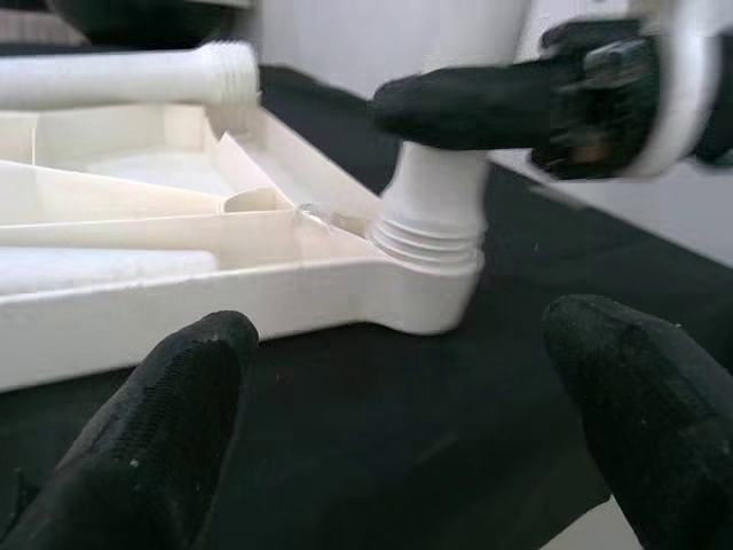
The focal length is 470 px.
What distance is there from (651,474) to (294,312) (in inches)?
6.11

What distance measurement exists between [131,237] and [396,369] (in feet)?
0.420

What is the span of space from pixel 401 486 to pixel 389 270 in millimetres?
86

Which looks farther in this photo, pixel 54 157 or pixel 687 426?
pixel 54 157

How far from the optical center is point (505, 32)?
17.3cm

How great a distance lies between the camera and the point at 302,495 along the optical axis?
0.502 ft

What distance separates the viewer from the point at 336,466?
6.49 inches

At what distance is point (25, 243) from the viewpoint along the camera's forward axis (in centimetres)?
18.2

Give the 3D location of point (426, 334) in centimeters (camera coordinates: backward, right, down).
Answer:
(-22.5, 2.6, 2.9)

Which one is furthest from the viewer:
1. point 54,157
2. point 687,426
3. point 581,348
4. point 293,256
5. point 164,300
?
point 54,157

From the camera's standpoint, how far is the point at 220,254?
0.217 meters

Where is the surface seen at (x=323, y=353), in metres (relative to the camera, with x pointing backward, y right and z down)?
(-0.211, -0.022, 0.036)

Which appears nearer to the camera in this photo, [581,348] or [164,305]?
[581,348]

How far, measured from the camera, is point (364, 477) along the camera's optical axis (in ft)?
0.538

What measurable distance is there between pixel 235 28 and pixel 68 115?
762 millimetres

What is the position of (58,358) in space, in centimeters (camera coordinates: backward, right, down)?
(-16.6, -11.2, 3.0)

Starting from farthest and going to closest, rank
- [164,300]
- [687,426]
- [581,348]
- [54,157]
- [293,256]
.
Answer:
[54,157] → [293,256] → [164,300] → [581,348] → [687,426]

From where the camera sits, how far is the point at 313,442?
17.0 cm

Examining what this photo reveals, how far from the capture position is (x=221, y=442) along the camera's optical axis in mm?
78

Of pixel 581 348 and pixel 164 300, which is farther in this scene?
pixel 164 300

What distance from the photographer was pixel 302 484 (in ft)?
0.514

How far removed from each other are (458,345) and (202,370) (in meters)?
0.175

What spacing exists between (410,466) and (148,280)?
11.8 cm
